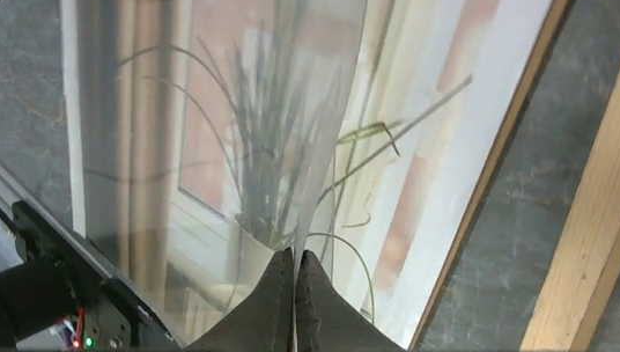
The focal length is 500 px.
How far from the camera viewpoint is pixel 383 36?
203 millimetres

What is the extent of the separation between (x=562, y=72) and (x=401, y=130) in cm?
6.3

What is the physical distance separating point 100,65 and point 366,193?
210 millimetres

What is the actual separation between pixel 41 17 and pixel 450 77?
12.50 inches

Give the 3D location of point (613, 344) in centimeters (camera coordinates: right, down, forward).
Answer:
(11.0, 6.1, 17.8)

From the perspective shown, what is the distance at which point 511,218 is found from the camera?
190mm

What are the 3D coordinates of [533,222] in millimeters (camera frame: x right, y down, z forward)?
(83, 17, 185)

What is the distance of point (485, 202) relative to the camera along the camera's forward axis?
7.66 inches

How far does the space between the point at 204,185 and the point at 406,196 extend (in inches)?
5.16

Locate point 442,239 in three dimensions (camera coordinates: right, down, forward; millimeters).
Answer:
(55, 27, 209)

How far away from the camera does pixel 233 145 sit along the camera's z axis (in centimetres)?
27.1

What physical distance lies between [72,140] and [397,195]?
0.915ft

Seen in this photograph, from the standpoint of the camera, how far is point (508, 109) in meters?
0.181

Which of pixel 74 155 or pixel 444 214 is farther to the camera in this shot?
pixel 74 155

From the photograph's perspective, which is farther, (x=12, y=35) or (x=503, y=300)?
(x=12, y=35)

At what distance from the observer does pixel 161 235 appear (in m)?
0.338

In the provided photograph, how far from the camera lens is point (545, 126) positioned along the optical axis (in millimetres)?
175

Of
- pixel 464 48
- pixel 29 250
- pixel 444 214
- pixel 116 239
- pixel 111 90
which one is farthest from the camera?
pixel 29 250

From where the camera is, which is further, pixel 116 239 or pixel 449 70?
pixel 116 239

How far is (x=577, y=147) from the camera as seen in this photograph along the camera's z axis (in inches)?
6.70

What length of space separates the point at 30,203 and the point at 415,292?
408 mm

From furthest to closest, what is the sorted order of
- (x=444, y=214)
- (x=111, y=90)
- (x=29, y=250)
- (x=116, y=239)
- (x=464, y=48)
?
(x=29, y=250)
(x=116, y=239)
(x=111, y=90)
(x=444, y=214)
(x=464, y=48)

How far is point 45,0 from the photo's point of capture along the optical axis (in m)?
0.357
